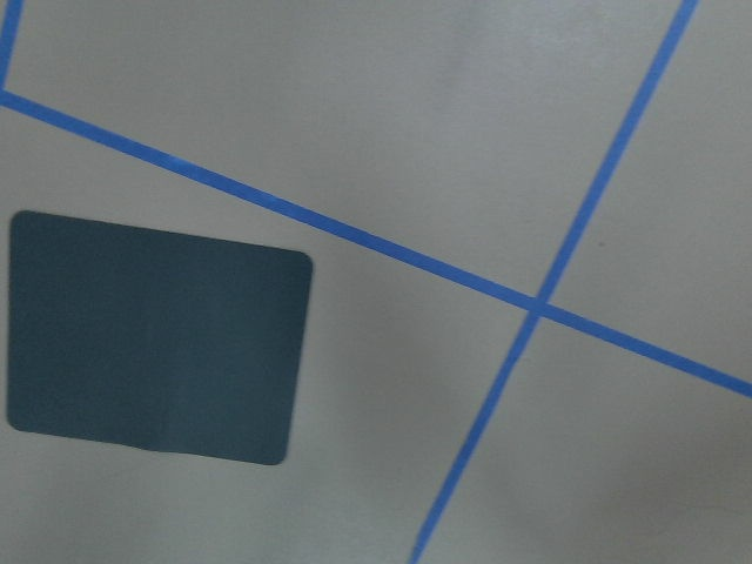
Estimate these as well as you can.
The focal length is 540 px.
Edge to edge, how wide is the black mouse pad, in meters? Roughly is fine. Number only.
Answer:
0.21
